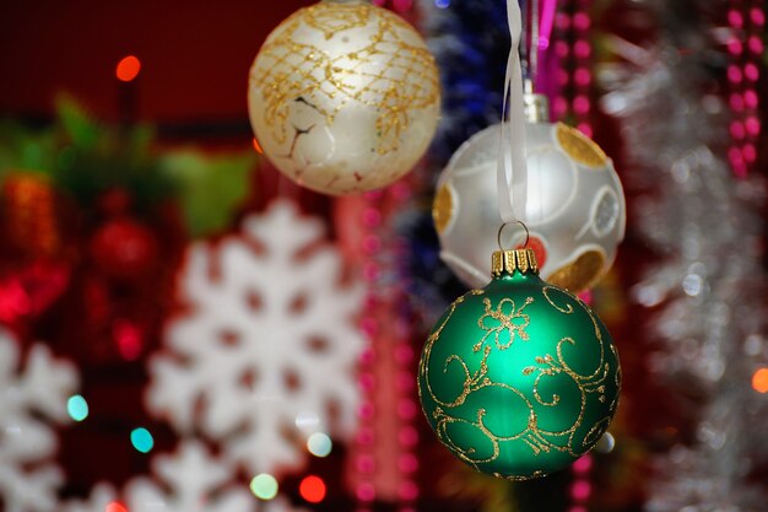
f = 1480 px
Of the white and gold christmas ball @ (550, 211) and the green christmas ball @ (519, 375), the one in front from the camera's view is the green christmas ball.
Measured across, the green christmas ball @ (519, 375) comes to 68 millimeters.
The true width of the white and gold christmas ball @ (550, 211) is 74 millimeters.
